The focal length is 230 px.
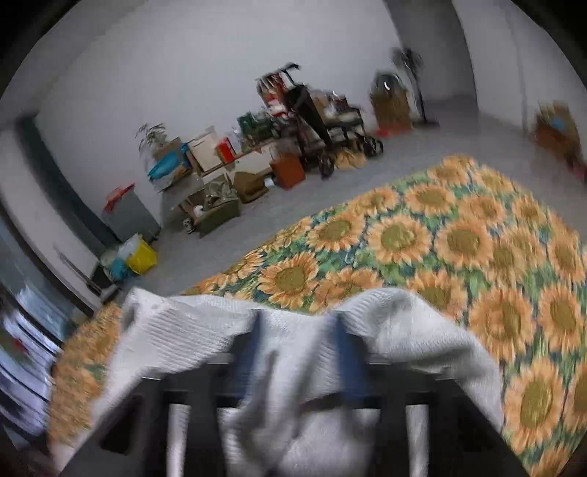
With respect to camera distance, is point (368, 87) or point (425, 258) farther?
point (368, 87)

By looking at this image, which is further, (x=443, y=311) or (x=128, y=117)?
(x=128, y=117)

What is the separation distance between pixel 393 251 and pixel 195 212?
74.10 inches

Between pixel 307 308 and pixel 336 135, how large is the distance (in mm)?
1735

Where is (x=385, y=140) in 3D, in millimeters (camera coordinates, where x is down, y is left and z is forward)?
(-1048, -848, 1812)

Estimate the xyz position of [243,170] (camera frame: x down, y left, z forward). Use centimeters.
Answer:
(-71.2, 44.0, 183.5)

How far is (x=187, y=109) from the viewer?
1593 millimetres

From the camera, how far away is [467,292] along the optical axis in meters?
0.153

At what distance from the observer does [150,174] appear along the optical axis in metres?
1.555

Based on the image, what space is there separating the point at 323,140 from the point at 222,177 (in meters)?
0.871

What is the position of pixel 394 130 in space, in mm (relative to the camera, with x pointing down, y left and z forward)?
(-1257, -1032, 1914)

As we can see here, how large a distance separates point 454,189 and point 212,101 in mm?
2105

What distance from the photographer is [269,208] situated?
1.664 m

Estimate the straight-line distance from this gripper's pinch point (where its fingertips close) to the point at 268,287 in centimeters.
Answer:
12.3

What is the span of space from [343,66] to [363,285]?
233.3 cm

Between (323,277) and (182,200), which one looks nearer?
(323,277)

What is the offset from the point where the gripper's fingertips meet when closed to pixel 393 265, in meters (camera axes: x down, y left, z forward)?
(-0.024, -0.096, 0.078)

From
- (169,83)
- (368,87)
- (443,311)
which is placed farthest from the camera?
(368,87)

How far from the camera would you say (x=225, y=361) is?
0.073 metres

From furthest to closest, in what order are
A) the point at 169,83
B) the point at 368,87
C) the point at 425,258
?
the point at 368,87
the point at 169,83
the point at 425,258

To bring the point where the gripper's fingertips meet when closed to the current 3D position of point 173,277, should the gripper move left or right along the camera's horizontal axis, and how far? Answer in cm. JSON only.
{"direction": "left", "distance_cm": 92.1}

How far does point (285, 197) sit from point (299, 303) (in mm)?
1547

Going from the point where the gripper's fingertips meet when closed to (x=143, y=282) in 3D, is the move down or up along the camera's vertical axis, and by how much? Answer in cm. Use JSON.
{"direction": "down", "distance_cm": 23.3}

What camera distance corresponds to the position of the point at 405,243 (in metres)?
0.220

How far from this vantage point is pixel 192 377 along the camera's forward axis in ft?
0.206

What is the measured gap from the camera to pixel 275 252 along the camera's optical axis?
0.287m

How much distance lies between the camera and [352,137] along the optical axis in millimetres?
1624
